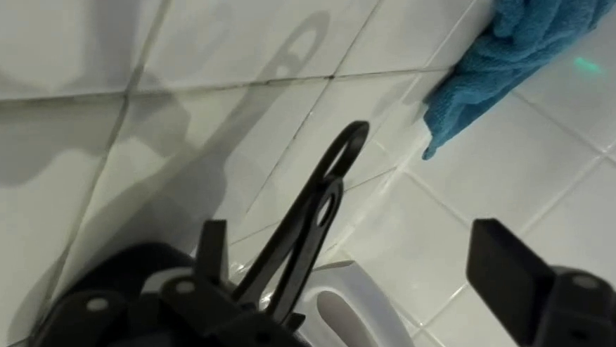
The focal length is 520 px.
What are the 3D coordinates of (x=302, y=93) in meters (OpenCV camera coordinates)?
(-0.003, -0.033, 0.215)

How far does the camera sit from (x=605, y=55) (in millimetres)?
389

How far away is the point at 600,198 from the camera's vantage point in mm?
409

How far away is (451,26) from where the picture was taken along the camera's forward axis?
301mm

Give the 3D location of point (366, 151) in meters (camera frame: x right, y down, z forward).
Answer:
(0.040, -0.015, 0.361)

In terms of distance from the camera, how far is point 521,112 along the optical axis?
0.42 m

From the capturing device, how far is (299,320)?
33.3 centimetres

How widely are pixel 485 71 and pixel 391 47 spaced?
0.14 metres

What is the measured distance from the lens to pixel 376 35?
23.0 cm

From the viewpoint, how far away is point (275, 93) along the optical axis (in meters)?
0.20

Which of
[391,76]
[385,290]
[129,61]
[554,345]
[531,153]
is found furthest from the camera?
[385,290]

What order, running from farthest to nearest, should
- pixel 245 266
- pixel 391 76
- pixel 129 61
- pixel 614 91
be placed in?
pixel 614 91, pixel 245 266, pixel 391 76, pixel 129 61

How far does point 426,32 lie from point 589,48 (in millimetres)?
181

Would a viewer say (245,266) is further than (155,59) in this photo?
Yes

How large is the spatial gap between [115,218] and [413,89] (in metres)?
0.22

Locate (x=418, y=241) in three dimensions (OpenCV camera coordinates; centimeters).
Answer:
(10.2, 6.4, 49.3)

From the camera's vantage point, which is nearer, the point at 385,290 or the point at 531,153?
the point at 531,153

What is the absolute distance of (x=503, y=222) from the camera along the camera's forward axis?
0.45 m

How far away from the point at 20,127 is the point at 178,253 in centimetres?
10.0

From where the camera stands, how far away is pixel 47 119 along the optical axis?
0.382ft

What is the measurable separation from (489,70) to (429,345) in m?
0.28

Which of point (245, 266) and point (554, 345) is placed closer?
point (554, 345)

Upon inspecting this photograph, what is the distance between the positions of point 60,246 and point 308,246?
0.268 feet
